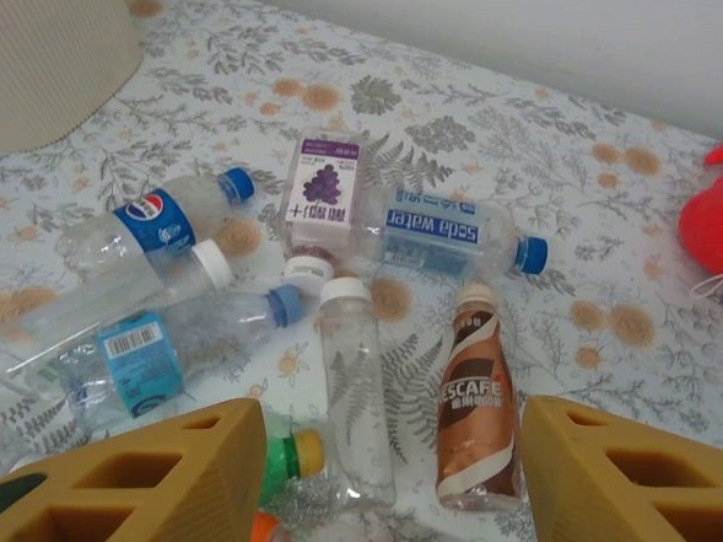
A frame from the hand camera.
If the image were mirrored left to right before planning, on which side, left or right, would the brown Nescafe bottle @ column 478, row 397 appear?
left
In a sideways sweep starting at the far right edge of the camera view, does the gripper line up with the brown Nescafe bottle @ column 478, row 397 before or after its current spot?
before
